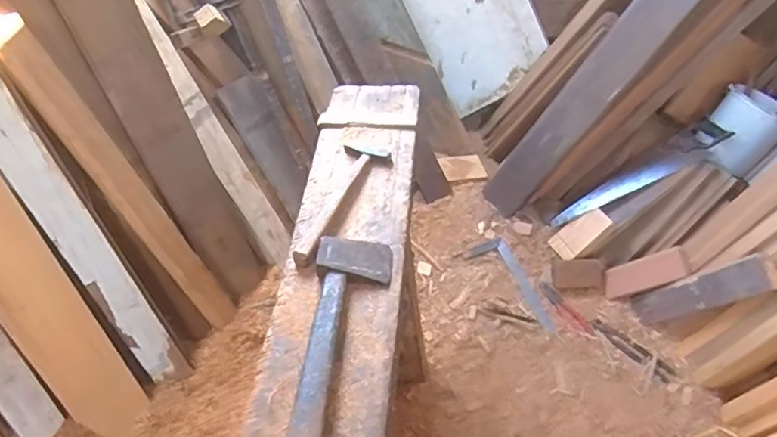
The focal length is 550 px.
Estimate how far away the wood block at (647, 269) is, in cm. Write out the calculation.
Opposite edges: (605, 287), (688, 259)
True span across the line of sight ≈ 22.6 cm
Span in pixels = √((688 - 605)² + (287 - 259)²) = 88 px
Distance = focal length × true span / span in pixels = 550 × 22.6 / 88 = 141.2 cm
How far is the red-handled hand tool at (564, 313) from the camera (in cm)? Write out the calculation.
Opposite edges: (539, 284), (592, 337)
True span across the line of sight ≈ 20.0 cm
Span in pixels = √((592 - 539)² + (337 - 284)²) = 75 px
Distance = focal length × true span / span in pixels = 550 × 20.0 / 75 = 146.7 cm
